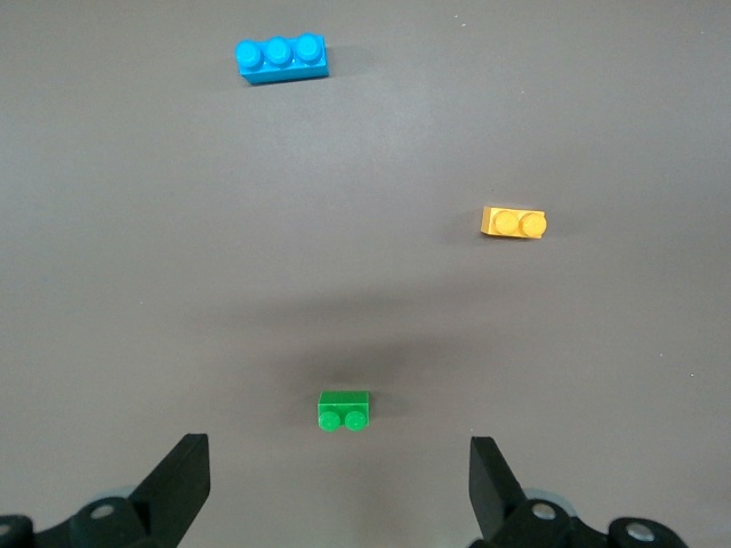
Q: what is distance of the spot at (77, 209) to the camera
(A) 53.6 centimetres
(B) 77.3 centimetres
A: A
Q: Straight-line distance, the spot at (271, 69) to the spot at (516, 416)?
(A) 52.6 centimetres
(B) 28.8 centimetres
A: A
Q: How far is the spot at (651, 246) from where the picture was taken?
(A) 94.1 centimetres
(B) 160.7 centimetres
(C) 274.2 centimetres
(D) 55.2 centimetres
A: D
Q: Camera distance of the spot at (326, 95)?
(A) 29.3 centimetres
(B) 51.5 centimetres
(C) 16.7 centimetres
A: B
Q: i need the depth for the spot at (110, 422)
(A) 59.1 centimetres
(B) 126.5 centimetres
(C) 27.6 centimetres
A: A
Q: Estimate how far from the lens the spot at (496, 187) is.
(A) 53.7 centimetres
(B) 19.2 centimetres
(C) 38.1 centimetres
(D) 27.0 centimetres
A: A
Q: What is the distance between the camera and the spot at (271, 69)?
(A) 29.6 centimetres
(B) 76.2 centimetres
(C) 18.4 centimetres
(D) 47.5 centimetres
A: D
